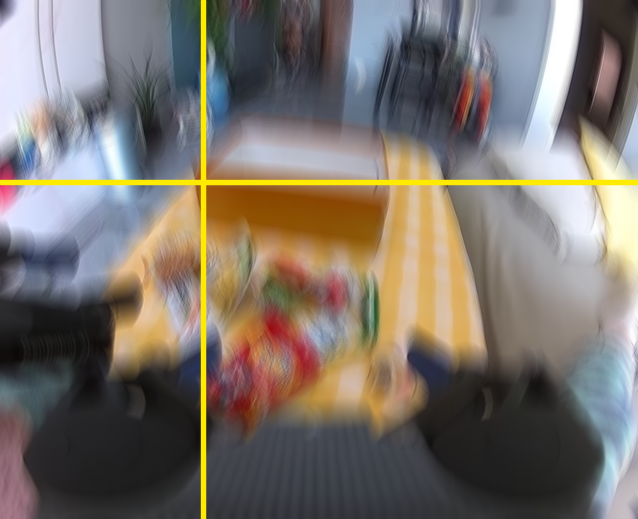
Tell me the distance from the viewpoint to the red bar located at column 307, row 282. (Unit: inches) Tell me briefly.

Looks like 15.1 inches.

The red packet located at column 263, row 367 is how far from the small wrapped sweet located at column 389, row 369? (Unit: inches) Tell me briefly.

5.3 inches or so.

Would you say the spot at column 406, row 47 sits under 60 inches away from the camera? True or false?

False

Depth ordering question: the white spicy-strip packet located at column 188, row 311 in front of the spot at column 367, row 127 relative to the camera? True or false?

True

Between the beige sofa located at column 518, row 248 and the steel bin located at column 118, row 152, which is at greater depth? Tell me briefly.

the steel bin

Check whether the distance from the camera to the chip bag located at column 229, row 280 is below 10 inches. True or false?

False

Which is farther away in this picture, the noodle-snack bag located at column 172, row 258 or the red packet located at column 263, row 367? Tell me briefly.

My answer is the noodle-snack bag.

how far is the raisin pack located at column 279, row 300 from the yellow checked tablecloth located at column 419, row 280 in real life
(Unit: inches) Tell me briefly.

Just about 8.8 inches.

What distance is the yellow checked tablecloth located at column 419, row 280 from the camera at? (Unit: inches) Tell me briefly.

Somewhere near 17.6 inches.

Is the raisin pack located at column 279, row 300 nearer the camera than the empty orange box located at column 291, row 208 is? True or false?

True

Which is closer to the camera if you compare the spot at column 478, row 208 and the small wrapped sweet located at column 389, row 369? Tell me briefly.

The small wrapped sweet located at column 389, row 369, I think.

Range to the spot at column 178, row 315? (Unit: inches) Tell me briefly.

14.3 inches or so.

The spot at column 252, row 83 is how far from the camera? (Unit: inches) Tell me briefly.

I'd say 125.5 inches.

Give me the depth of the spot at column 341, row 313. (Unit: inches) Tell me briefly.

About 15.0 inches from the camera.

